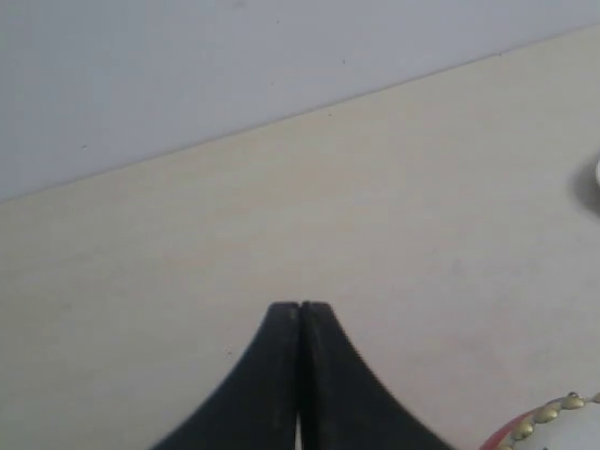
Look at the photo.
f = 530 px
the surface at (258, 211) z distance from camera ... 45.5 cm
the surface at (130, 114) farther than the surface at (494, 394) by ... 16.4 cm
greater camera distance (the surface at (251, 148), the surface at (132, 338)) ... the surface at (251, 148)
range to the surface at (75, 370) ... 38.8 cm
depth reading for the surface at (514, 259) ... 38.3 cm
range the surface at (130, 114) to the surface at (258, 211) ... 15.6 cm
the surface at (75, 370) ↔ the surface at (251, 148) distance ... 24.3 cm
